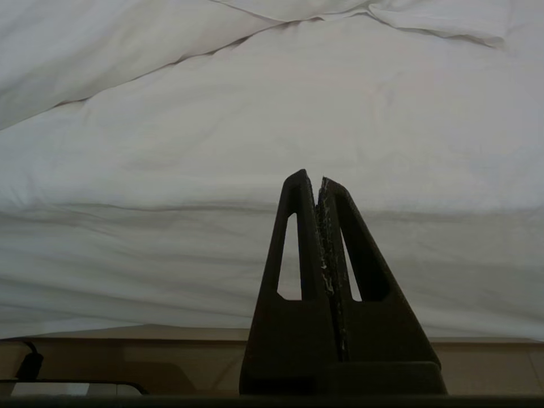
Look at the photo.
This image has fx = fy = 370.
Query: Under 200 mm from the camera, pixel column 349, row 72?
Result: nope
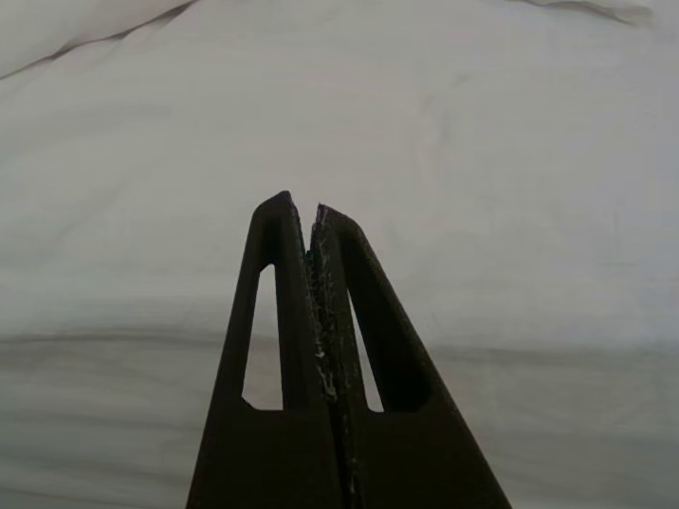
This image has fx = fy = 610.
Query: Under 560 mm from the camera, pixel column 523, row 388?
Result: yep
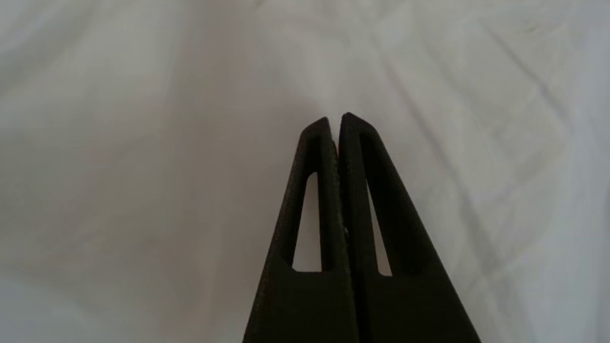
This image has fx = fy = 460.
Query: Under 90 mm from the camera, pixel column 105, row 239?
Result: nope
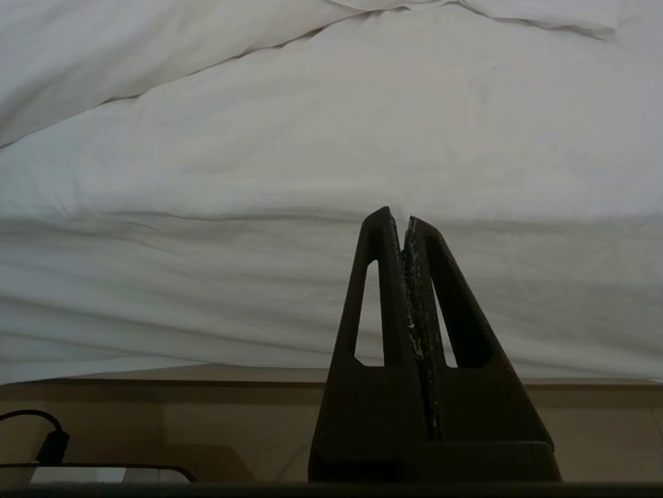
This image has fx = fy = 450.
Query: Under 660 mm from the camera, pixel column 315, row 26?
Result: yep
